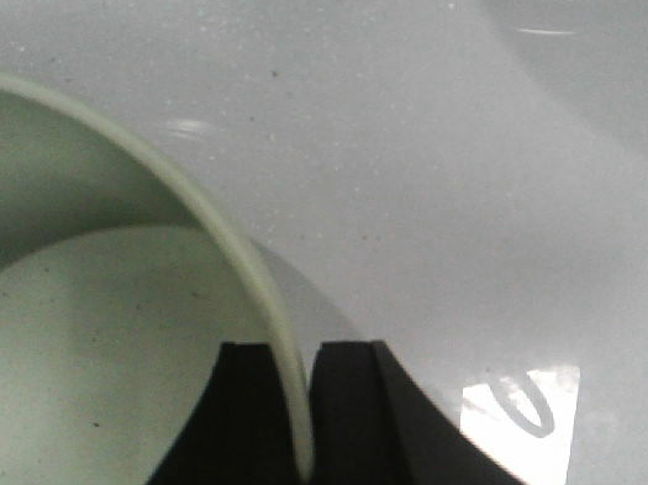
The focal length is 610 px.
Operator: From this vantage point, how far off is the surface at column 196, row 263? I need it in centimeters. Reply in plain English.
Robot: In camera coordinates, the surface at column 196, row 263 has a depth of 15.3 centimeters.
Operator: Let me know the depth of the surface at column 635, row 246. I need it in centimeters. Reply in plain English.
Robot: The distance between the lens and the surface at column 635, row 246 is 14.8 centimeters.
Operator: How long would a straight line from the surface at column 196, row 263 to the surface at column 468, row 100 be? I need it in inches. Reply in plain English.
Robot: The actual distance between the surface at column 196, row 263 and the surface at column 468, row 100 is close to 3.1 inches.
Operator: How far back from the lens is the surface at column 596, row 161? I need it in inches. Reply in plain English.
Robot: The distance from the camera to the surface at column 596, row 161 is 5.8 inches.
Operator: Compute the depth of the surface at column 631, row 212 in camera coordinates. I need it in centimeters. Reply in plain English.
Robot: Relative to the camera, the surface at column 631, row 212 sits at a depth of 14.7 centimeters.
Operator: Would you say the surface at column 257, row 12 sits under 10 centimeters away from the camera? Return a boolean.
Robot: false
